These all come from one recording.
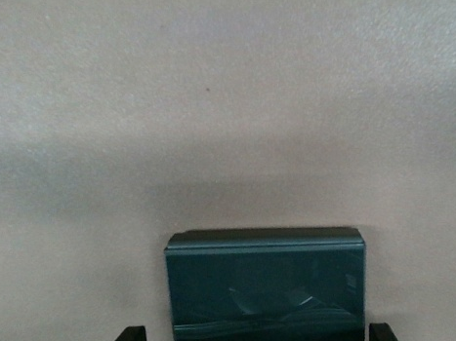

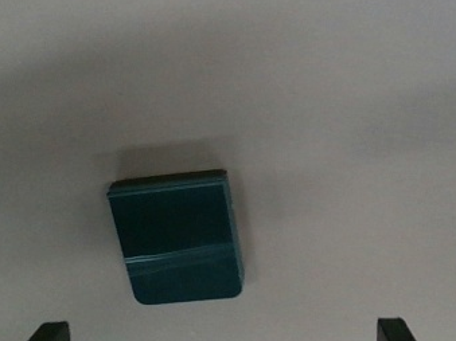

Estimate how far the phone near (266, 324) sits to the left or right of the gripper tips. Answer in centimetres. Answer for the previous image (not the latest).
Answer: Around 0.4 centimetres right.
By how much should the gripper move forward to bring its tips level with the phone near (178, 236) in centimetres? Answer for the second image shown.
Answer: Close to 15.1 centimetres.
